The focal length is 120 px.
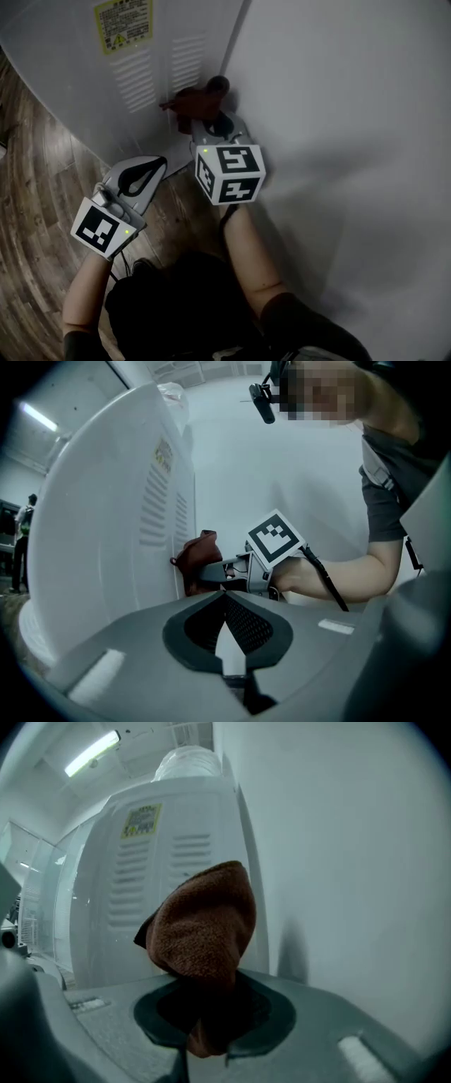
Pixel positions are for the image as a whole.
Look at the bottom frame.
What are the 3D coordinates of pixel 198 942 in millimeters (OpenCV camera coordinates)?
(-17, 26, 73)

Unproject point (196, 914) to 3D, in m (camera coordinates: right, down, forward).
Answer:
(-0.021, 0.008, 0.082)

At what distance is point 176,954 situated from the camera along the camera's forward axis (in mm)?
71

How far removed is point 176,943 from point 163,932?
1.2cm

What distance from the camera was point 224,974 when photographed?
0.07 metres

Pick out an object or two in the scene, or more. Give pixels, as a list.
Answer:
- dispenser (137, 879)
- cloth (205, 922)

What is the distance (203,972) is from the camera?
2.60 inches

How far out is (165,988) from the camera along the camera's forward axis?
0.06 m

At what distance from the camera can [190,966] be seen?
0.07m

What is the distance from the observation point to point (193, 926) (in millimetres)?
77

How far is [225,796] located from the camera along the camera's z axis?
165 millimetres

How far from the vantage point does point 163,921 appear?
7.7 cm
